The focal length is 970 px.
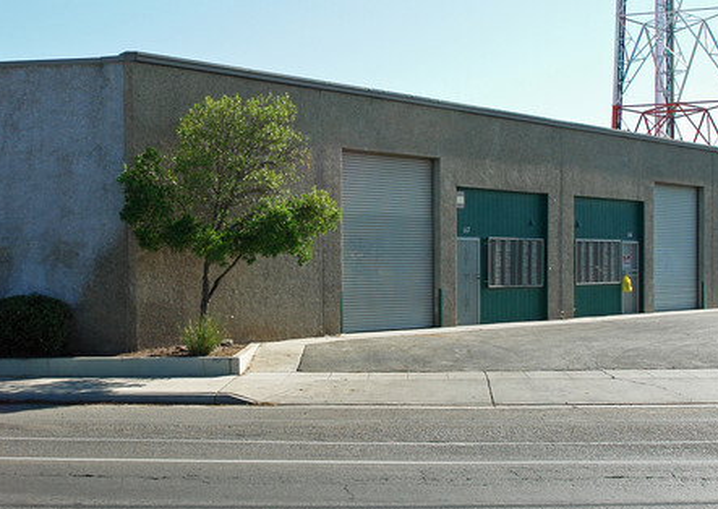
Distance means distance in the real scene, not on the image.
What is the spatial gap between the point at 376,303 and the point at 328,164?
3498 millimetres

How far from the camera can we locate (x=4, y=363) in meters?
15.9

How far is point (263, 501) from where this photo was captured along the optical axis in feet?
25.5

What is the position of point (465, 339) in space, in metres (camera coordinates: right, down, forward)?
(2.24, 1.77, 20.62)

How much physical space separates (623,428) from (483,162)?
44.0 ft

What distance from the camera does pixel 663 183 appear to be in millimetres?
30946

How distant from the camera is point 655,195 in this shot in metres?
30.6

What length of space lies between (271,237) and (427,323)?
301 inches

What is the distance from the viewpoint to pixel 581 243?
90.5 feet

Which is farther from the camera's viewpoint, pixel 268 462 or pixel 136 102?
pixel 136 102

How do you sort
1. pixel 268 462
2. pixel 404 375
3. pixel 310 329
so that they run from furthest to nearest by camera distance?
1. pixel 310 329
2. pixel 404 375
3. pixel 268 462

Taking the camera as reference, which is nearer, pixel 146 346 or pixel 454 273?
pixel 146 346

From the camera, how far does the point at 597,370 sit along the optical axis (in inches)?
665

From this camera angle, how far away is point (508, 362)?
17.6m

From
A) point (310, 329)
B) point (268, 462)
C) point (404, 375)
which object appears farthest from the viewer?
point (310, 329)

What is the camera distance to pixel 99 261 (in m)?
17.3

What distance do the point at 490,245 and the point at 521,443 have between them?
1438 centimetres

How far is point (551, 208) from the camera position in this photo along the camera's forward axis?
26.3 metres

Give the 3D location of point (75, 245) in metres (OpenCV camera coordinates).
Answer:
(-5.11, -0.17, 17.40)

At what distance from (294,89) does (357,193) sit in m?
2.94

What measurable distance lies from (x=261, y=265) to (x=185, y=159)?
3.80 meters

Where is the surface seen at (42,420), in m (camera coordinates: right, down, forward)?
(-3.96, 2.07, 12.22)
